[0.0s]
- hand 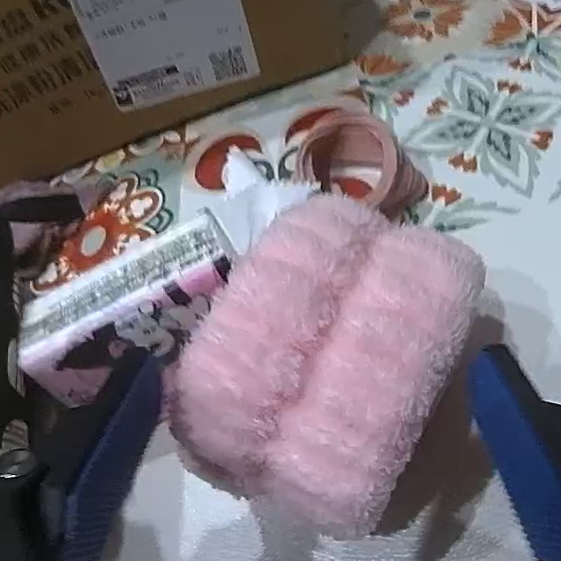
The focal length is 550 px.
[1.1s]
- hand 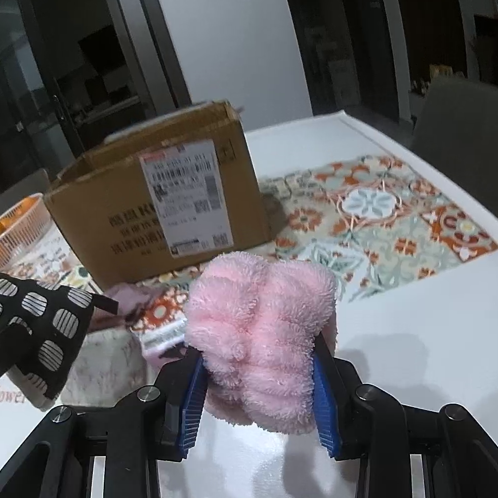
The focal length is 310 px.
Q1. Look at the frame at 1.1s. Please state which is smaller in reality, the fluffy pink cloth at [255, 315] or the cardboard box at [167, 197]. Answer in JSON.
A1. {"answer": "fluffy pink cloth"}

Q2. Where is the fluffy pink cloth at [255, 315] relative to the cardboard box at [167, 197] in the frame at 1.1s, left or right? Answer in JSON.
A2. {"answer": "right"}

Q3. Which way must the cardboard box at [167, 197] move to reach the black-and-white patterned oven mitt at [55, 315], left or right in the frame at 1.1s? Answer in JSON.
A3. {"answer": "left"}

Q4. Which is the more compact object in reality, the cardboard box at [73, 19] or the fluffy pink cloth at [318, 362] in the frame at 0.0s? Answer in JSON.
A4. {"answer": "fluffy pink cloth"}

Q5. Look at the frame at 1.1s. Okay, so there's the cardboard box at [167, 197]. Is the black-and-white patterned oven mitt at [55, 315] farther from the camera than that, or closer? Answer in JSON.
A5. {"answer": "closer"}

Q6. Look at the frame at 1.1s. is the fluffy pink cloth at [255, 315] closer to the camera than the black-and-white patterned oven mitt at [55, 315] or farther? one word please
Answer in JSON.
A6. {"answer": "closer"}

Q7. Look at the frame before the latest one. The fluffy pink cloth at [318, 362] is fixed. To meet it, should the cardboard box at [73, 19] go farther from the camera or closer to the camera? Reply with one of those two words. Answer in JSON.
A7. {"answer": "closer"}

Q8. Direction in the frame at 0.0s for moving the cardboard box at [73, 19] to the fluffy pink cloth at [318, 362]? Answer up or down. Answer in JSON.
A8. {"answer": "down"}

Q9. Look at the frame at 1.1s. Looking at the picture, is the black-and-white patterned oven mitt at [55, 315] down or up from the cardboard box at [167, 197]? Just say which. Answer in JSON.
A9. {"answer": "down"}

